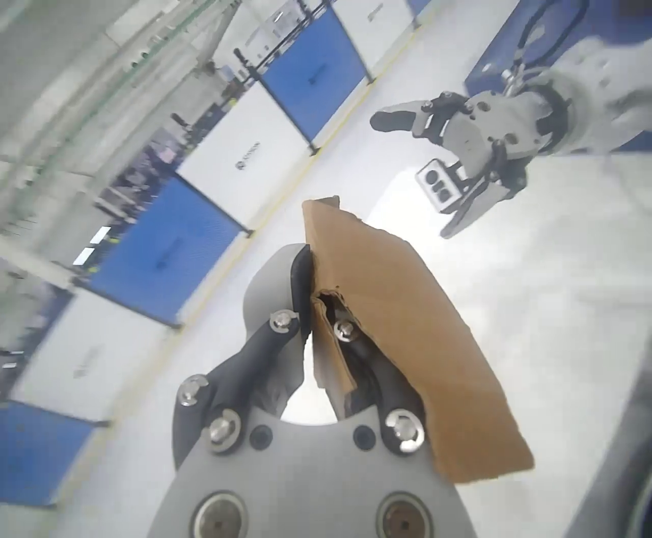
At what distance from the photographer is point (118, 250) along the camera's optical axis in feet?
8.277

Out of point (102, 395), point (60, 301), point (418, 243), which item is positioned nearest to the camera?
point (418, 243)

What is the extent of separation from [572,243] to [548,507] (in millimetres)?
380

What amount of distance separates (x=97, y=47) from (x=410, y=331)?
234.19 inches

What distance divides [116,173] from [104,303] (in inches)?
115.70

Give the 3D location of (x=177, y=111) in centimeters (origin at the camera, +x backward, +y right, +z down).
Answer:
(-449.8, -267.4, -300.9)

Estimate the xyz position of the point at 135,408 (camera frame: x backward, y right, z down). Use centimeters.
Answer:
(-267.3, -208.8, 161.7)

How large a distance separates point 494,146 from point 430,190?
0.406 ft

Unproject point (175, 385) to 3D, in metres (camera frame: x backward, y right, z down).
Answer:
(-2.372, -1.414, 1.169)

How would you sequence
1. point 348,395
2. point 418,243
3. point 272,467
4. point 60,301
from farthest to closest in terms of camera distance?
point 60,301 → point 418,243 → point 348,395 → point 272,467

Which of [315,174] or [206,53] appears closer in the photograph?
[315,174]

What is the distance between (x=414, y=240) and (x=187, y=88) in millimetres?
5820

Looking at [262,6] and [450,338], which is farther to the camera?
[262,6]

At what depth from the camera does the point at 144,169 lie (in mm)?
4401

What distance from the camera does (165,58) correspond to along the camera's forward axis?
412.0 centimetres

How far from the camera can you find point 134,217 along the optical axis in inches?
100.68

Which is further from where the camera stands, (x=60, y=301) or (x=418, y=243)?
(x=60, y=301)

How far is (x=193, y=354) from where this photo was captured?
2.484 m

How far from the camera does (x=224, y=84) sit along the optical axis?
4.679 metres

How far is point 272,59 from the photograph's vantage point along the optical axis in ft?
9.034

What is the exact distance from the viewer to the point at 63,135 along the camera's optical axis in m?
3.579

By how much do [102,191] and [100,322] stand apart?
283.3 centimetres

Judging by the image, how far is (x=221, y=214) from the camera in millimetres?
3009
